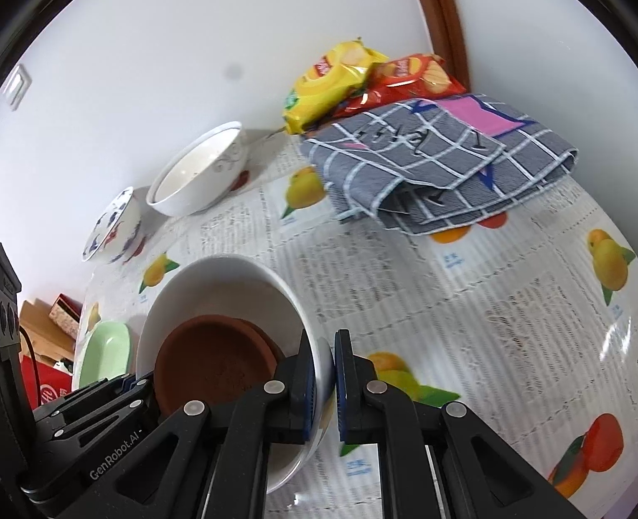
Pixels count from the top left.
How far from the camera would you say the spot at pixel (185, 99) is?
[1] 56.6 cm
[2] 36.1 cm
[2]
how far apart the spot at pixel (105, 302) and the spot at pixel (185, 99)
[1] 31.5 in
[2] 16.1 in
[2]
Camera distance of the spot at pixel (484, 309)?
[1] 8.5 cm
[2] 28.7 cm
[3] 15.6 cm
[3]
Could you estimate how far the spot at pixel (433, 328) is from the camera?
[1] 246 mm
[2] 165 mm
[2]
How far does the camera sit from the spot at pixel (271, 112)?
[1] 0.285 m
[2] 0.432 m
[2]
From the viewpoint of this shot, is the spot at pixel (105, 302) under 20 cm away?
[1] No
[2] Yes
[1]
